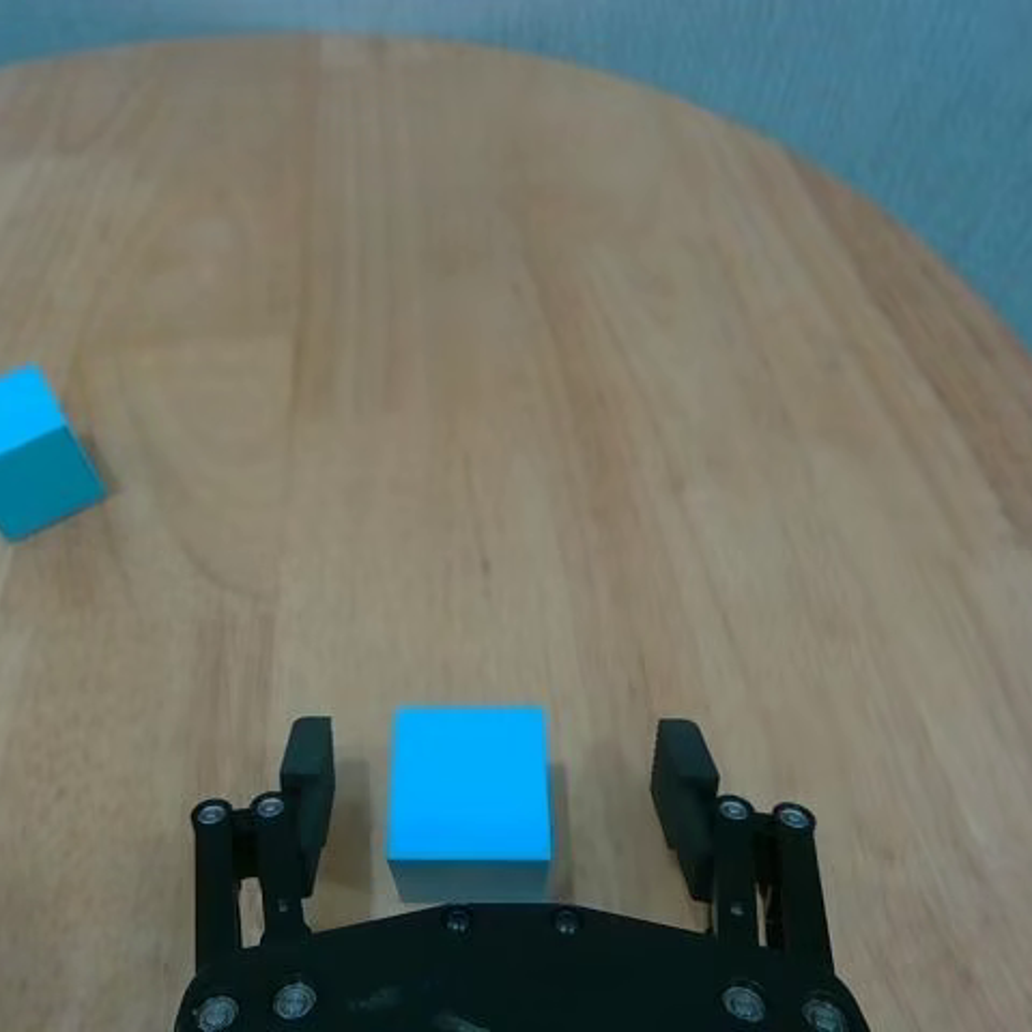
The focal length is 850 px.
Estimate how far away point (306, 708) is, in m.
0.198
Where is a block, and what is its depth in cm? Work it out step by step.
Position in the image: (471, 798)
Opposite edges: (388, 804), (553, 804)
Span in the image = 553 - 388 = 165 px
Actual span ≈ 3.0 cm
Depth = focal length · actual span / span in the image = 850 · 3.0 / 165 = 15.5 cm
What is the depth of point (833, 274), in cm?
28.7
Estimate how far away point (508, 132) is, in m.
0.357
